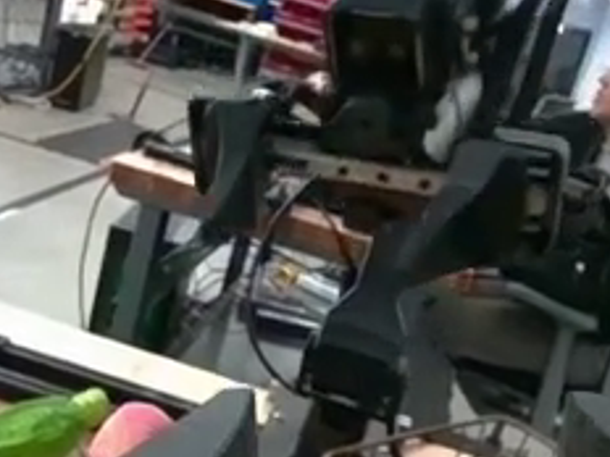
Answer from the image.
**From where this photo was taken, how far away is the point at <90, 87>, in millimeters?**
roughly 5972 mm

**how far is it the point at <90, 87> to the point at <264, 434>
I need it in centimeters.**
roughly 550.0 cm

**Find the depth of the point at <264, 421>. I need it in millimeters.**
roughly 810 mm

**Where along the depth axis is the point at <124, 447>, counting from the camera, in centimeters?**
roughly 64.6 cm

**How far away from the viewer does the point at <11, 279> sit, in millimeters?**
roughly 3202 mm

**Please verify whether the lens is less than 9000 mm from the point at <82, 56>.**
yes

